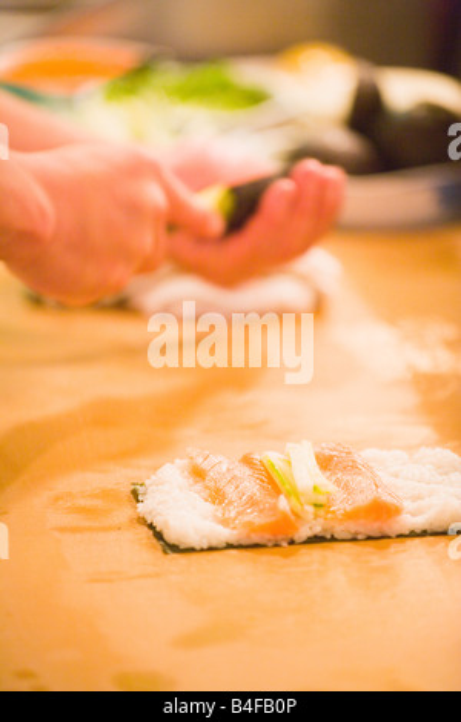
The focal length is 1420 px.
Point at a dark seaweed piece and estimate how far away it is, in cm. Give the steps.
Pixel: (257, 546)
Edges: (146, 524), (444, 533)
Size in the image = sqrt((444 - 146)^2 + (533 - 524)^2) = 298 px
Real size ≈ 17.0 cm
Distance = focal length * real size / size in the image = 1420 * 17.0 / 298 = 81.0 cm
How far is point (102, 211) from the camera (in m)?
0.99
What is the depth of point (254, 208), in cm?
112.7
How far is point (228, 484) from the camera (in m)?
0.83
